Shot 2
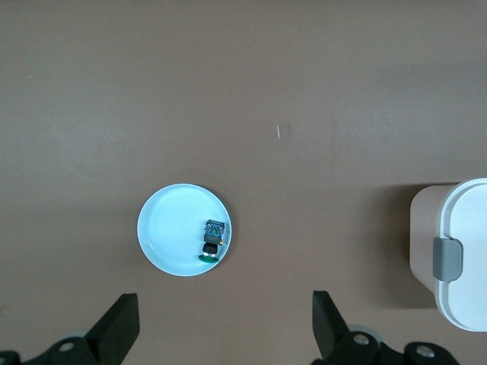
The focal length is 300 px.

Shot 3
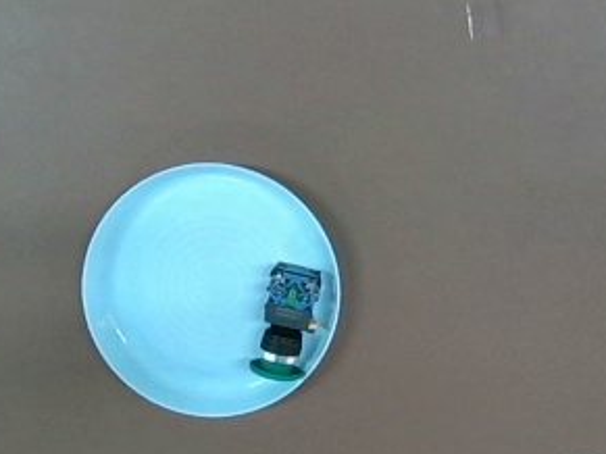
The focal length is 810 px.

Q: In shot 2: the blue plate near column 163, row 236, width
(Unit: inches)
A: 7.3
